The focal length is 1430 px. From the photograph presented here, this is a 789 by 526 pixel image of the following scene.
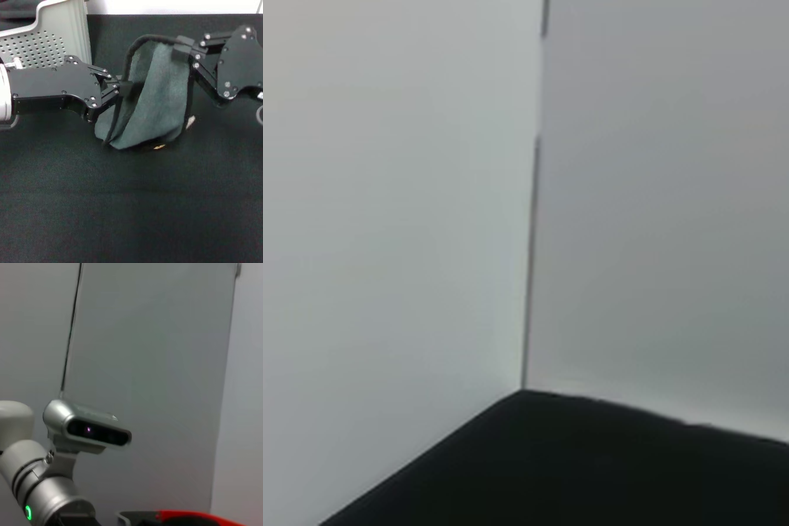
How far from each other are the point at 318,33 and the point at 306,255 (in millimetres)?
100

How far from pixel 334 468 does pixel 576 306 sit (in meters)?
0.23

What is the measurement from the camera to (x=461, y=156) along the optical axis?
785 mm

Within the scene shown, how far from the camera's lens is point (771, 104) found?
2.662ft

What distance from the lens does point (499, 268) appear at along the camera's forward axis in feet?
2.81

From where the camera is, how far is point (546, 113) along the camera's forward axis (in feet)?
2.84

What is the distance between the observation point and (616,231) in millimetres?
869

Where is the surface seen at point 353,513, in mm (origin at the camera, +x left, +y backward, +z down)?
(90, -742, 131)

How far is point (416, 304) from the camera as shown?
0.77 m

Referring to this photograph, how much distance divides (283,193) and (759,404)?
0.35 metres

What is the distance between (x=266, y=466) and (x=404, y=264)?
0.14m

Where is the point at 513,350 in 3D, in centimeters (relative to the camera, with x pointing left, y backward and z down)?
(0.8, -89.6, 5.5)

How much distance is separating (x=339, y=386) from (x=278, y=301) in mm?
77

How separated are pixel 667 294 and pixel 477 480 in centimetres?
16.9

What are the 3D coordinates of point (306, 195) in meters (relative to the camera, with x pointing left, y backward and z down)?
(0.100, -0.655, -0.030)

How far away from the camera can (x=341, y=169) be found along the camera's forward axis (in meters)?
0.68

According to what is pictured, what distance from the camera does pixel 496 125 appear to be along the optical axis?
0.82m

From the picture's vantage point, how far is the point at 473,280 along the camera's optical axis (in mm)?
828
